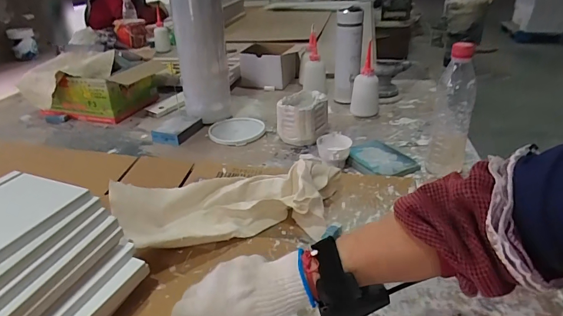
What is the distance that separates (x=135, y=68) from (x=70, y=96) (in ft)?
0.529

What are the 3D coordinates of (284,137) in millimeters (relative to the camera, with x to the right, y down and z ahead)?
(7, -41, 791)

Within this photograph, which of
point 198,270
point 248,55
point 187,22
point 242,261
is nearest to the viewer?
point 242,261

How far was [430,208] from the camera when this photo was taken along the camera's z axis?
33.1cm

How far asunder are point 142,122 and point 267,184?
451mm

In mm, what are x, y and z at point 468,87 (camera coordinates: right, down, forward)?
(300, -112, 620)

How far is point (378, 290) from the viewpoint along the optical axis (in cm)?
37.8

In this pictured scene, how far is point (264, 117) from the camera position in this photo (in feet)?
3.032

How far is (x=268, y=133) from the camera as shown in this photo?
84.6 centimetres

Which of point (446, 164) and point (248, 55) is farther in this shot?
point (248, 55)

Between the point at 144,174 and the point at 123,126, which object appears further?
the point at 123,126

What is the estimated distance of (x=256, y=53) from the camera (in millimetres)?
1048

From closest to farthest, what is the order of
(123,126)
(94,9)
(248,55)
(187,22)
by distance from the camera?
(187,22) < (123,126) < (248,55) < (94,9)

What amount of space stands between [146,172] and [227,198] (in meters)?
0.230

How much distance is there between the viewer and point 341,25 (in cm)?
88.4

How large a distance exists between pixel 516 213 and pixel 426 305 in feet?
0.613

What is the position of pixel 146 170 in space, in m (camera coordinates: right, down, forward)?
(-0.258, 0.025, 0.728)

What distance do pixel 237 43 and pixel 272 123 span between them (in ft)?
2.589

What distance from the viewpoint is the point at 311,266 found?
0.345 m

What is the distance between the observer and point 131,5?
1478mm

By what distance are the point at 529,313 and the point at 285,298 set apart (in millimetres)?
278

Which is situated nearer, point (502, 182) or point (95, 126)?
point (502, 182)

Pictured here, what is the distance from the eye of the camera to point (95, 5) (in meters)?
1.735
